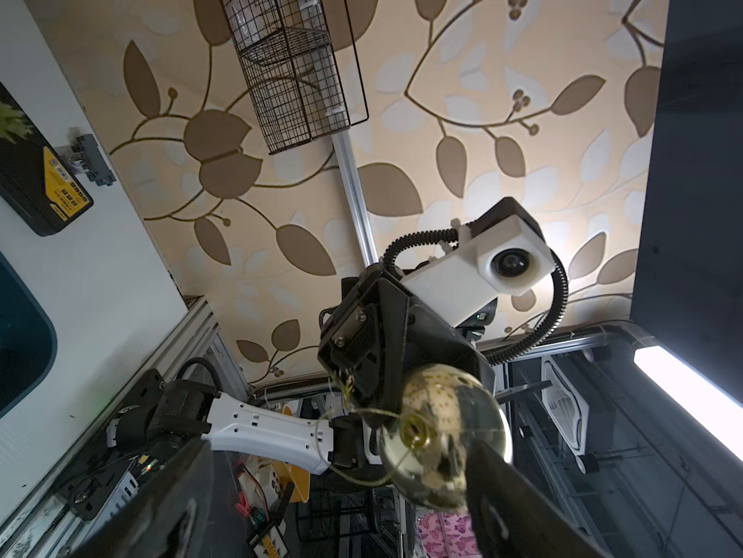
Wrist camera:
<question>Horizontally speaking, is the shiny gold ball at (450, 413) right of the tool tip? True or false?</question>
<answer>true</answer>
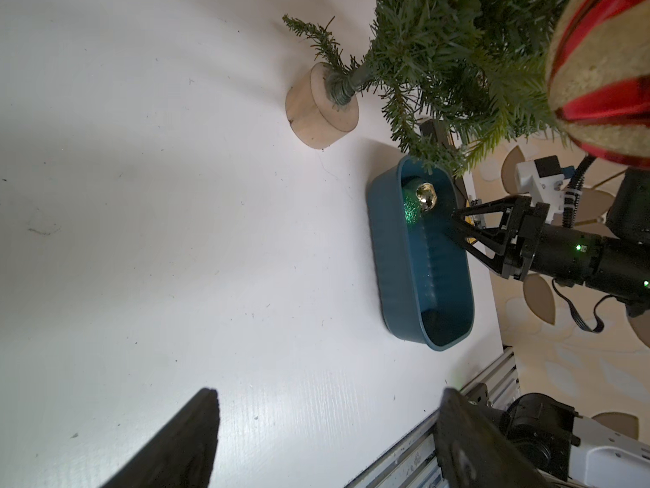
<question>Horizontally speaking, is the striped ball at (643, 52) right of the tool tip? True or false?</question>
<answer>true</answer>
